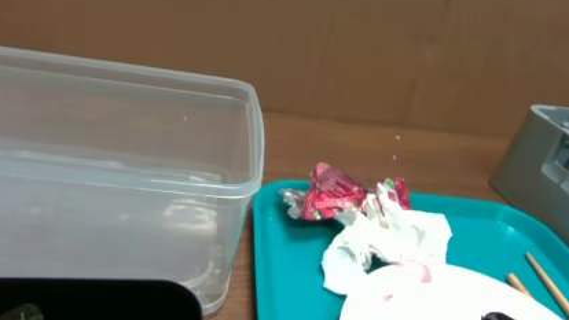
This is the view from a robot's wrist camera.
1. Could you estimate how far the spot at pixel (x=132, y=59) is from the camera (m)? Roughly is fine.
Roughly 0.58 meters.
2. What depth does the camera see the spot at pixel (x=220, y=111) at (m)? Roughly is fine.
About 0.41 meters from the camera.
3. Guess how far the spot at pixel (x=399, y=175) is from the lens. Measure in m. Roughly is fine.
Maybe 0.54 meters.
